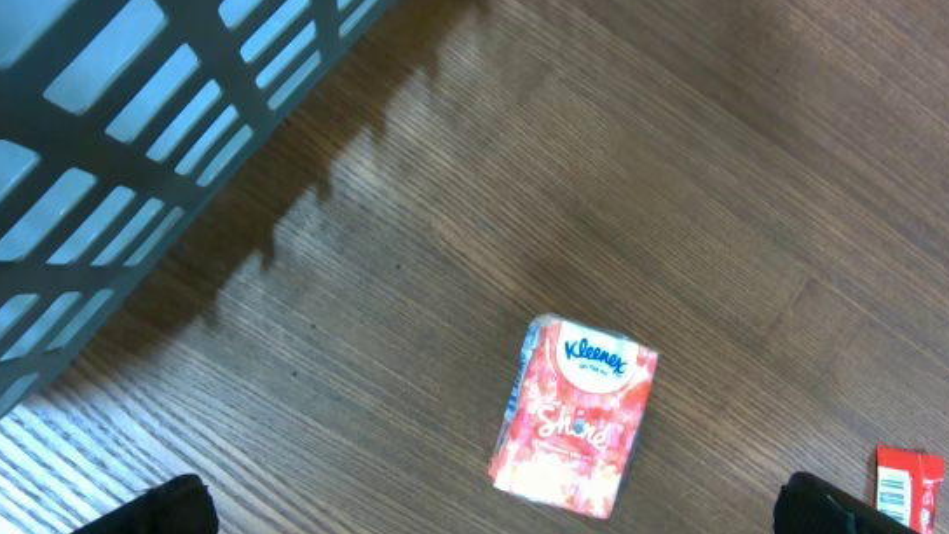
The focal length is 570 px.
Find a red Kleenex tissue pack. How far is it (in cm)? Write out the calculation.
Position in the image: (588, 369)
Opposite edges: (546, 502), (598, 330)
Size in the image = √((598 − 546)² + (502 − 330)²) = 180 px
True size ≈ 7.4 cm
Distance from the camera = focal length × true size / size in the image = 570 × 7.4 / 180 = 23.4 cm
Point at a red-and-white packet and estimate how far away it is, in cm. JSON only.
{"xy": [909, 470], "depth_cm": 28.6}
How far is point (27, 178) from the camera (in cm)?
11.4
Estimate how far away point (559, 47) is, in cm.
27.0
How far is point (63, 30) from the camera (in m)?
0.097
